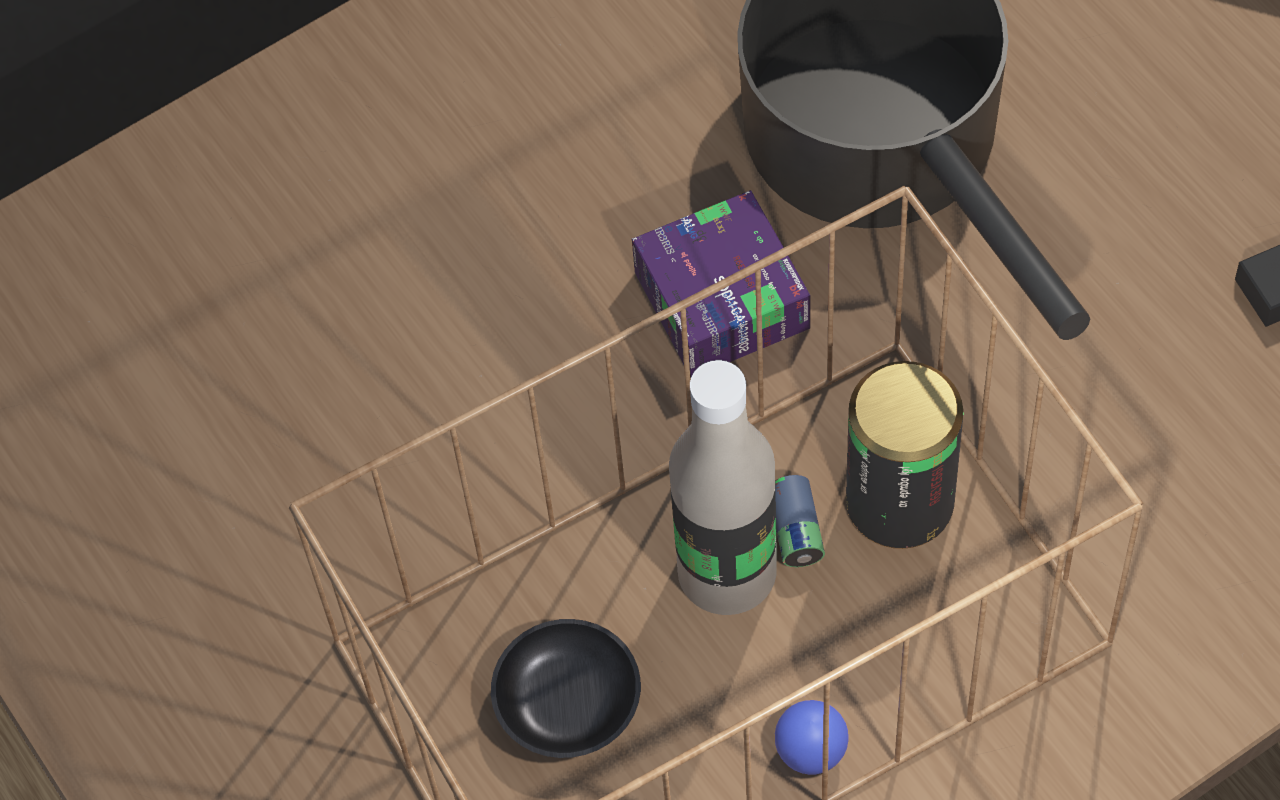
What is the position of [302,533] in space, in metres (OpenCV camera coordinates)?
(-0.188, 0.074, 1.663)

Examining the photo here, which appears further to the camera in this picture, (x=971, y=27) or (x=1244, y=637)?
(x=971, y=27)

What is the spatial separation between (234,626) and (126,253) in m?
0.281

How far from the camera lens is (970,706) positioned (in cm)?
172.6

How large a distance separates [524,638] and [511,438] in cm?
14.7

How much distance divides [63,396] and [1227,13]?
80.4 centimetres

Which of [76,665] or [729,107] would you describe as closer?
[76,665]

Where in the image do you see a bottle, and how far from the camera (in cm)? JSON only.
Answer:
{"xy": [723, 497], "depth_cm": 166.5}

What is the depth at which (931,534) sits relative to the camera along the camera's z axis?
1798 mm

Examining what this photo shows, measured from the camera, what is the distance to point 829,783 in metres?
1.738

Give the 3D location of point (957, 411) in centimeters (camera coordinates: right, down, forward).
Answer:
(18.2, 0.7, 171.5)

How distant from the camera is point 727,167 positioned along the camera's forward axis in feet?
6.388

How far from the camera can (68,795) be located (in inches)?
69.17

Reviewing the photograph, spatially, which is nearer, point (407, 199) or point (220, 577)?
point (220, 577)

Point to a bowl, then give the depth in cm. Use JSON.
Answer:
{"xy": [565, 688], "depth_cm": 177.0}

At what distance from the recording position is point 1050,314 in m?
1.746

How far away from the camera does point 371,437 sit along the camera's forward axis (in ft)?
6.112

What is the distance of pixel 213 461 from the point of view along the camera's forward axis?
1860 mm

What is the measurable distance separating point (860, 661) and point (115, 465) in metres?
0.538
